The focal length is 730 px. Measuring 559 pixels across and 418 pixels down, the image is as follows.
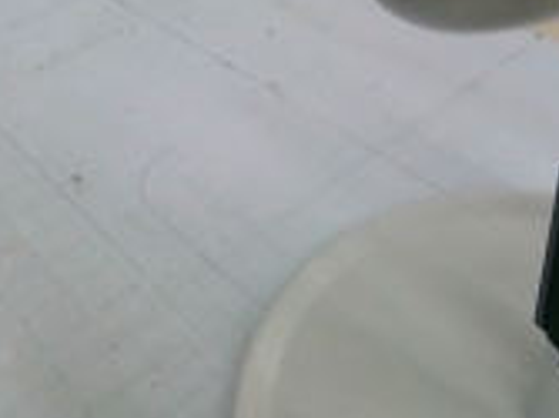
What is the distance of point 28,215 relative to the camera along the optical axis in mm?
343

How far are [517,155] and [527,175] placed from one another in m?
0.014

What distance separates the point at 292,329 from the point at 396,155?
11.7cm

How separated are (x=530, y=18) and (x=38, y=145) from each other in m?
0.279

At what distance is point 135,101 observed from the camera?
0.401 metres

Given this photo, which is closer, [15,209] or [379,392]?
[379,392]

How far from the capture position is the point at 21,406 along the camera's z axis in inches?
10.65

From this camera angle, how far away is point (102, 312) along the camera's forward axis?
0.300 metres

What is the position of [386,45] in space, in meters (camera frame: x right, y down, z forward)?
(0.059, -0.093, 0.422)

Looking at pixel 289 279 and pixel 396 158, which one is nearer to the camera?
pixel 289 279

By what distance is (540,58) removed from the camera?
402mm

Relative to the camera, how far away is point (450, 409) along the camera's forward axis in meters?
0.252

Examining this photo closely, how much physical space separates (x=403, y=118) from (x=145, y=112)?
0.445 feet

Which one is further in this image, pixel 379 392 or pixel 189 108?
pixel 189 108

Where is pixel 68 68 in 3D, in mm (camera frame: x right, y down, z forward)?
(-130, -86, 431)

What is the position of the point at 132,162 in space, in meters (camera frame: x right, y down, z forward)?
(-0.076, -0.024, 0.366)

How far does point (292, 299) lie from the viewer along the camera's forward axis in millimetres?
286

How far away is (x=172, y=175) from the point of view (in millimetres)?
356

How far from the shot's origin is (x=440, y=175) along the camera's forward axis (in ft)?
1.129

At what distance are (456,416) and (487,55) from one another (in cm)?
22.3

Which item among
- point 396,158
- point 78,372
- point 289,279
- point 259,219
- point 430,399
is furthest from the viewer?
point 396,158

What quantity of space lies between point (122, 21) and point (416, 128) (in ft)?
0.697

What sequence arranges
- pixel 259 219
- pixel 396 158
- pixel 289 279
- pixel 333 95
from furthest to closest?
1. pixel 333 95
2. pixel 396 158
3. pixel 259 219
4. pixel 289 279
